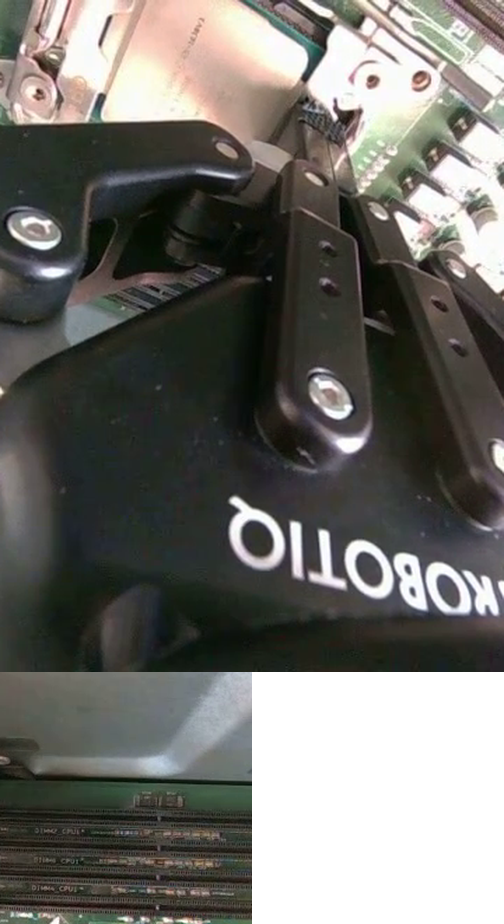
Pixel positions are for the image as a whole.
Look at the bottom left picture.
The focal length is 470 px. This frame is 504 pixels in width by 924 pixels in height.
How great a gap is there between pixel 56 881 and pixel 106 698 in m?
0.080

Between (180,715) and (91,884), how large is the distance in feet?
0.244

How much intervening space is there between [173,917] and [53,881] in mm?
43

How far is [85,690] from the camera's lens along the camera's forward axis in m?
0.101

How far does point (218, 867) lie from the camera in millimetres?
169

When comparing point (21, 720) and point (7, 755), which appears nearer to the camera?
point (21, 720)

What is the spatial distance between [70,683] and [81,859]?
3.21 inches

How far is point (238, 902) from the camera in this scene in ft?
0.550

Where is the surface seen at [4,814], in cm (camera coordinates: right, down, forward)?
(-4.3, 0.6, 16.4)

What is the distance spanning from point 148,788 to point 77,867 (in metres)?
0.038

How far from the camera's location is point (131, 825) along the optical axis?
0.552 feet

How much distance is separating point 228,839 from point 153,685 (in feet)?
0.287

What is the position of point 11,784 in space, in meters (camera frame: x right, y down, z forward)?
(-0.042, -0.005, 0.167)

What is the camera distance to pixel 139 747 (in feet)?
0.472

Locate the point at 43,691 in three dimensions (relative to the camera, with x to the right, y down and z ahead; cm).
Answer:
(-1.8, -2.3, 10.1)

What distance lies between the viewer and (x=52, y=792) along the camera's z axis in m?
0.168

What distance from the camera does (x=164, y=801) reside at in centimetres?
17.1

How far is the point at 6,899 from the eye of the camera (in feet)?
0.528

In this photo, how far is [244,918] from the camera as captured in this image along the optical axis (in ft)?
0.549
